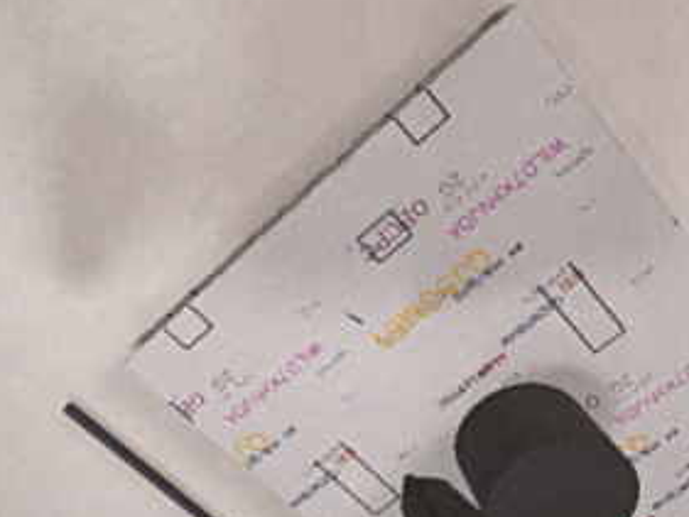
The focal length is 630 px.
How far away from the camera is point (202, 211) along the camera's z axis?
0.152 metres

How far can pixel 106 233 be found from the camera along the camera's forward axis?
15.0cm

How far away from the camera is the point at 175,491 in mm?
175

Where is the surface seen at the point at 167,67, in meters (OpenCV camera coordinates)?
(-0.041, -0.044, 0.139)

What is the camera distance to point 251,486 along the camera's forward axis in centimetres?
18.2

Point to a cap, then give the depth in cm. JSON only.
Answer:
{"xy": [545, 471], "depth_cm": 15.1}

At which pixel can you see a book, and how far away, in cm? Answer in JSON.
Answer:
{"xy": [484, 302], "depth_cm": 16.1}

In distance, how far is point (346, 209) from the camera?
14.7 cm

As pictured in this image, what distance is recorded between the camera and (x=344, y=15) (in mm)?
142

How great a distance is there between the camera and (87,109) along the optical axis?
13.9 centimetres

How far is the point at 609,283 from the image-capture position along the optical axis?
165mm
